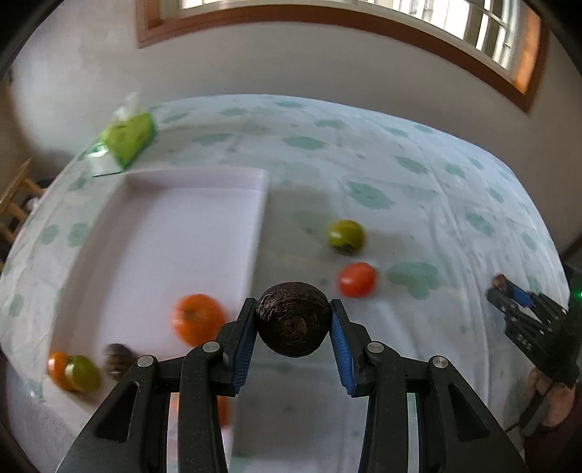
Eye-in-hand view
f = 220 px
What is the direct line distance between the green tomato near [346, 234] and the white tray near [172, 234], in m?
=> about 0.180 m
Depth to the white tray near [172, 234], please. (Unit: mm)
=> about 219 mm
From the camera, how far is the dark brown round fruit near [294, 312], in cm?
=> about 10.2 cm
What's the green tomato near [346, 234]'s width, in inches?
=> about 1.3 in
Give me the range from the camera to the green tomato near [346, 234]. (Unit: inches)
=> about 7.8 in
